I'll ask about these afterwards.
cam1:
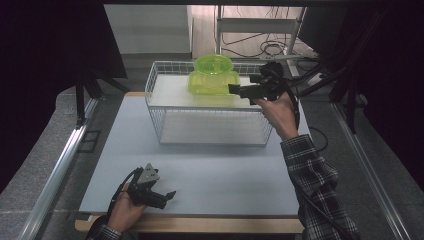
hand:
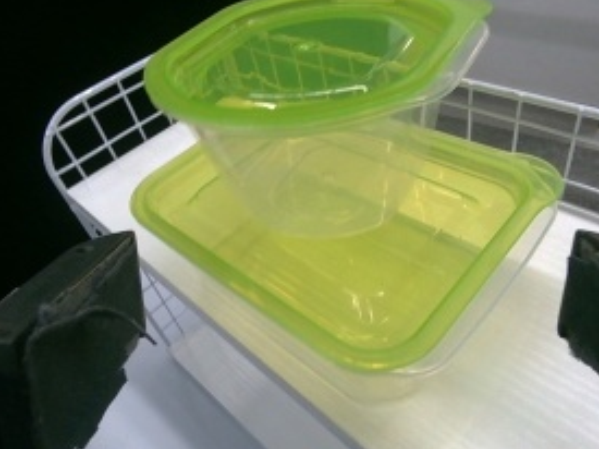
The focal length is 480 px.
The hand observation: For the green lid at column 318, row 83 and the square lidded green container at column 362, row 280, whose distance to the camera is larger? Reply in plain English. It would be the green lid.
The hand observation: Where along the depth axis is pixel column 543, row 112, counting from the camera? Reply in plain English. The depth is 161.9 cm.
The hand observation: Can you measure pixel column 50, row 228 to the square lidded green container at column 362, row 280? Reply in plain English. It's about 108.3 cm.
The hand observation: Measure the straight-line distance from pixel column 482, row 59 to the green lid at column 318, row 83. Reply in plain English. It comes to 171.5 cm.
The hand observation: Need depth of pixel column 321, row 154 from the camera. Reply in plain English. Roughly 14.5 cm.
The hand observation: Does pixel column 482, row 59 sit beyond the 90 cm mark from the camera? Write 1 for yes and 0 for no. 1
